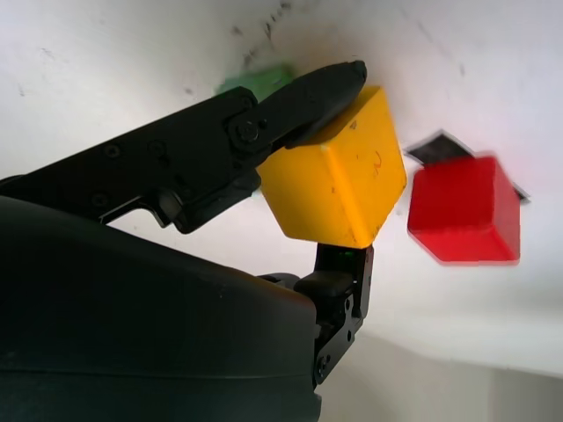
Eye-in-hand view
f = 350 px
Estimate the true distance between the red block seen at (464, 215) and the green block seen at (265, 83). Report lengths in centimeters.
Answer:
12.9
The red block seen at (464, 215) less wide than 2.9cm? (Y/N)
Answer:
N.
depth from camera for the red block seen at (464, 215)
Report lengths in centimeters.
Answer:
18.3
